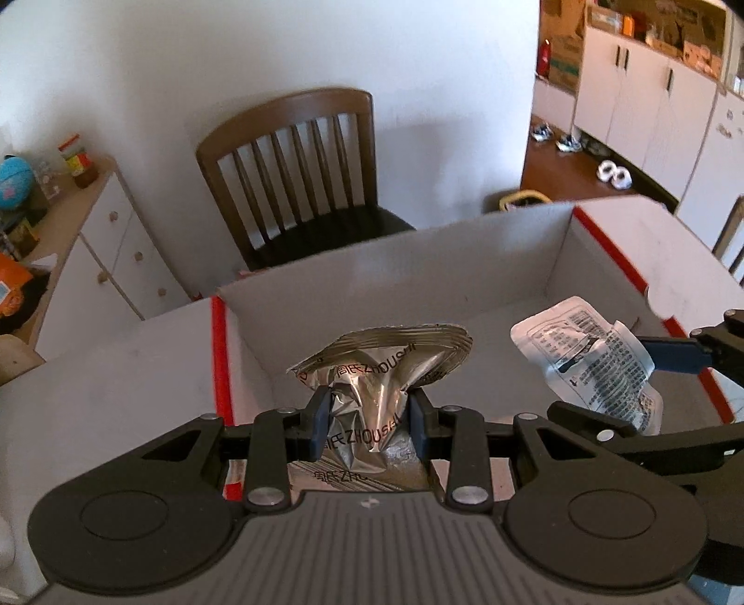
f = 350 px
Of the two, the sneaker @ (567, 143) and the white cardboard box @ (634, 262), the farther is the sneaker.
